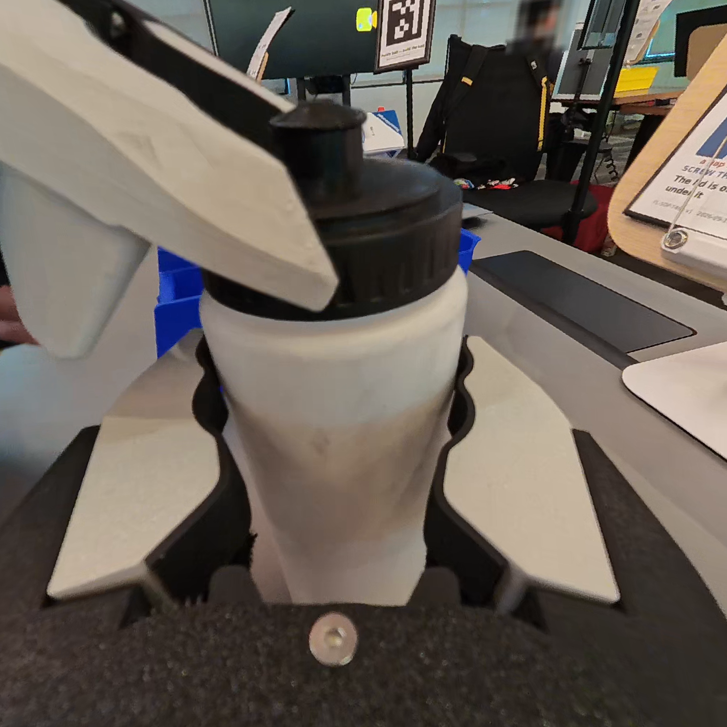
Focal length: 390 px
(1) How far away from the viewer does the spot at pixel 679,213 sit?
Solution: 25.7 centimetres
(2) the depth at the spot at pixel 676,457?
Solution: 28.9 centimetres
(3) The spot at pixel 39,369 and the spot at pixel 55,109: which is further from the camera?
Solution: The spot at pixel 39,369
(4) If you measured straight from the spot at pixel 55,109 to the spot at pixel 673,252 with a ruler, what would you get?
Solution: 31.0 centimetres
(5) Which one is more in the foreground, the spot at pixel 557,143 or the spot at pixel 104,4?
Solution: The spot at pixel 104,4
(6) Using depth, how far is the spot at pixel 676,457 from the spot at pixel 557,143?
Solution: 202.1 centimetres
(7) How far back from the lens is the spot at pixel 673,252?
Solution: 25.5 centimetres
